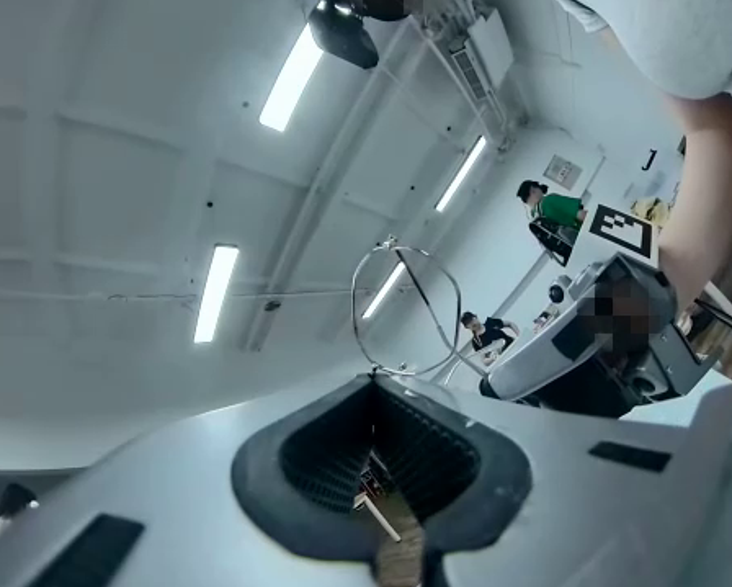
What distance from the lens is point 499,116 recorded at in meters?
3.26

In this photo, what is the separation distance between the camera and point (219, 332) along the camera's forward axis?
319.6cm

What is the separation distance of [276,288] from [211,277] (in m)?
1.44

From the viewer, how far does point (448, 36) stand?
6.459 feet

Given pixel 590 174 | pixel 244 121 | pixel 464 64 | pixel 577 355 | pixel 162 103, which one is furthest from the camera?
pixel 590 174

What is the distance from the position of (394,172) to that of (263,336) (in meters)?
3.09

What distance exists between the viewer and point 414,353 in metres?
5.20

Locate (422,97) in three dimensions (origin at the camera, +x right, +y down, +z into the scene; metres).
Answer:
(0.765, -2.597, 2.614)

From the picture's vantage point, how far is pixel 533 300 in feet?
12.78

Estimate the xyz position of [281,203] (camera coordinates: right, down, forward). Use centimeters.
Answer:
(-98.1, -102.5, 263.0)

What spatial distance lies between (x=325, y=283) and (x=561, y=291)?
379.8 centimetres

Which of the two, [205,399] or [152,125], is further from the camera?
[205,399]

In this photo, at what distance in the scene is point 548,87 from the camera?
256.7 cm

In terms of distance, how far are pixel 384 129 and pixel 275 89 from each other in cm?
189.6

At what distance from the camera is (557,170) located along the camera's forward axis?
3.45 metres

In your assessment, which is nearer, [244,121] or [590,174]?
[244,121]

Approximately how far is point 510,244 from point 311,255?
11.534ft

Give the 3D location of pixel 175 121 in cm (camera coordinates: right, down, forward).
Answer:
(-161.7, -138.0, 144.1)

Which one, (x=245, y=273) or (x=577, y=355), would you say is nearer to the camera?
(x=577, y=355)

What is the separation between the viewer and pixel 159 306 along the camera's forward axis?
96.54 inches

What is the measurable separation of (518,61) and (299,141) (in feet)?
12.22

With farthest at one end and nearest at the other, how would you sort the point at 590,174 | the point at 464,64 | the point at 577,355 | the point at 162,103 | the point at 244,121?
the point at 590,174
the point at 464,64
the point at 244,121
the point at 162,103
the point at 577,355

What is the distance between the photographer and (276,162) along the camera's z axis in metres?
2.27
